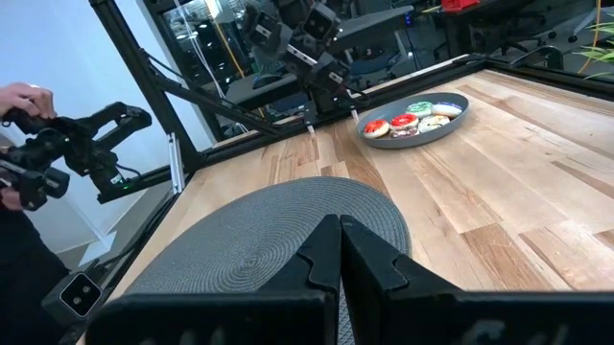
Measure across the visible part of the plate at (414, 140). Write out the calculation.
Physical size ~ 18.8 cm
Edges: (357, 132), (467, 110)
Size in the image = sqrt((467 - 357)**2 + (132 - 110)**2) = 112 px
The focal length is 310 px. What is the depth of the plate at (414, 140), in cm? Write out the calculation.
Distance from the camera = focal length * physical size / size in the image = 310 * 18.8 / 112 = 52.0 cm
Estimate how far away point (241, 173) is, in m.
0.643
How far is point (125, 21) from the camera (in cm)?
65.2
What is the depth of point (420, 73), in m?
0.785
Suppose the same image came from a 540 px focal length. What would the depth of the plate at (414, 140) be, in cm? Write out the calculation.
Distance from the camera = focal length * physical size / size in the image = 540 * 18.8 / 112 = 90.6 cm
